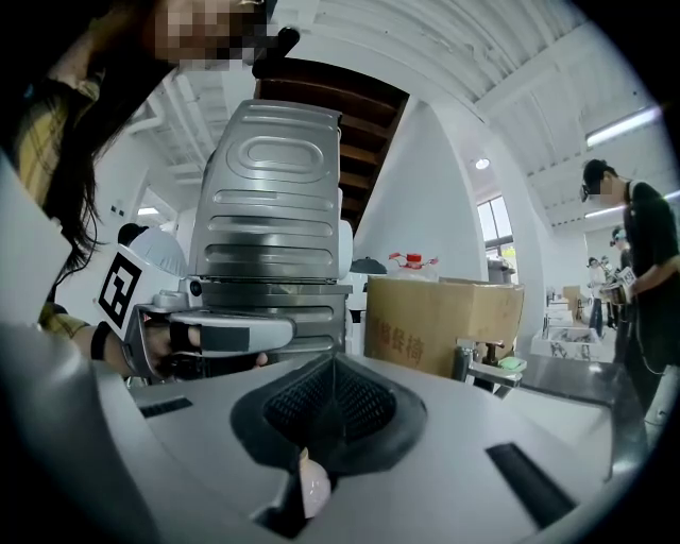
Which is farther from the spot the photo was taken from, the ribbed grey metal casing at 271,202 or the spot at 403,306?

The spot at 403,306.

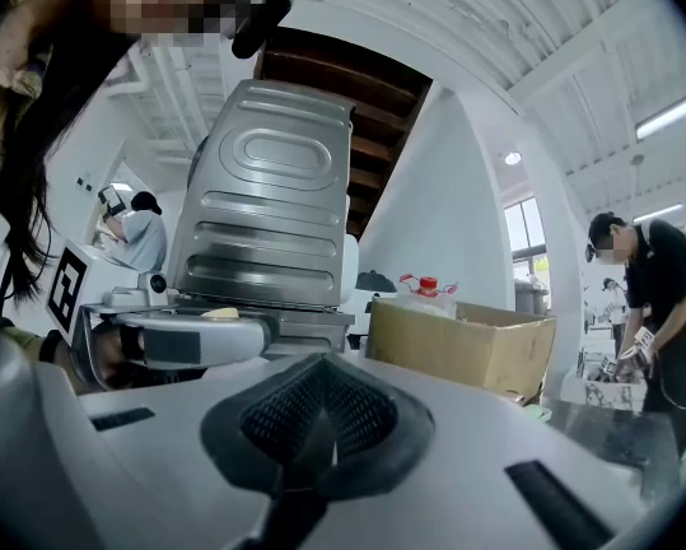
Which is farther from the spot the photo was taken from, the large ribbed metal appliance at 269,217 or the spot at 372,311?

The spot at 372,311.

